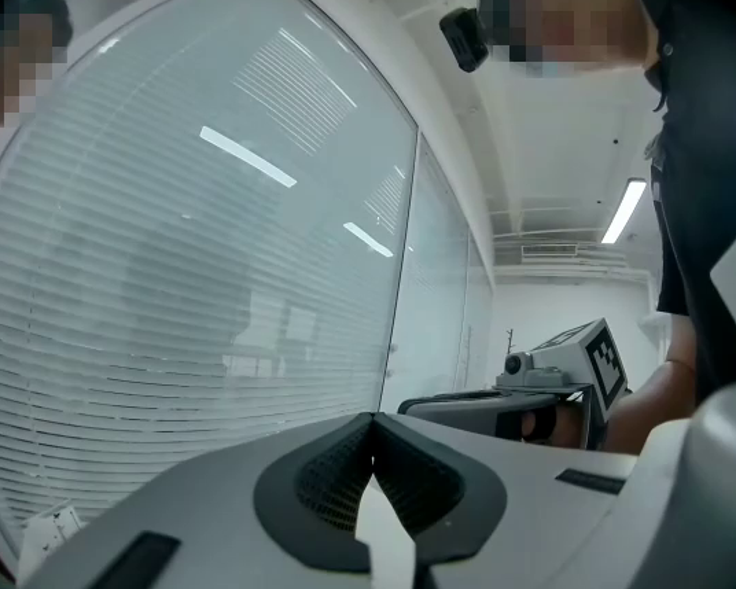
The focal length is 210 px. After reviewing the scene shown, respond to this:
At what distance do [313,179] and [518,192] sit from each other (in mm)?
2861

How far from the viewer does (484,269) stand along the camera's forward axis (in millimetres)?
2372

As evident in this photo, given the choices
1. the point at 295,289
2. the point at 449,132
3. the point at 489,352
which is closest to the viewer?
the point at 295,289

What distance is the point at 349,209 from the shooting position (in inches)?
23.70

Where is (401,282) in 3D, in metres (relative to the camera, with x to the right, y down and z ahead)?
(0.130, -0.049, 0.798)

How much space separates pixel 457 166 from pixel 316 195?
61.27 inches

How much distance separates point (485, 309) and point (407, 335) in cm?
215.2

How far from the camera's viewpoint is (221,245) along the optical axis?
344 millimetres

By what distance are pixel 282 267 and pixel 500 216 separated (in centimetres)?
324.0

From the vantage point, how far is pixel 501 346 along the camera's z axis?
284.6cm

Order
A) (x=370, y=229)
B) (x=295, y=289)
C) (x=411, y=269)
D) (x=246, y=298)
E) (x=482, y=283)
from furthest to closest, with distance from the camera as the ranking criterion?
(x=482, y=283) > (x=411, y=269) > (x=370, y=229) > (x=295, y=289) > (x=246, y=298)

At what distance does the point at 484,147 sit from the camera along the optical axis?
1.901 metres

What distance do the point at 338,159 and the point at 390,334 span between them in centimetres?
60.0

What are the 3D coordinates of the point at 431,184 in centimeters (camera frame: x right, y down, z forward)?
(36.1, -63.4, 109.8)

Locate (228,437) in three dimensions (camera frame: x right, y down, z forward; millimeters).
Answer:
(-292, 291, 325)

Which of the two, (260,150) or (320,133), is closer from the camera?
(260,150)

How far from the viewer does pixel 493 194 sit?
2.398 meters

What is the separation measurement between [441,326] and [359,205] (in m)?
0.831

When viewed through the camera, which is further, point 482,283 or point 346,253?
point 482,283

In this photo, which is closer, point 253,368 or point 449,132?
point 253,368

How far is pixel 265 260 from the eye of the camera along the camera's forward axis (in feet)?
1.361

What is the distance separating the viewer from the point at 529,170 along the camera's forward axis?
1881 mm

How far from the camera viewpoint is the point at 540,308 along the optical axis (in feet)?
8.911
